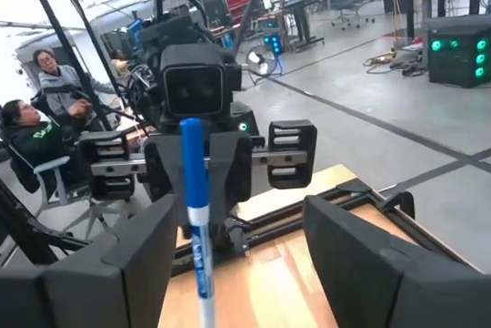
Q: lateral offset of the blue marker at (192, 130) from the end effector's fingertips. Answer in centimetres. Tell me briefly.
Should be 2.1 cm to the left.

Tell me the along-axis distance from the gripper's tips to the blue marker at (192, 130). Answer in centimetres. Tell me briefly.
About 4.1 cm, forward only.

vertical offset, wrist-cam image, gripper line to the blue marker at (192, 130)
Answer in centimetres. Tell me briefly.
Should be 2.0 cm up.

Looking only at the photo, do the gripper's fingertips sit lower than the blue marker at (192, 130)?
Yes.

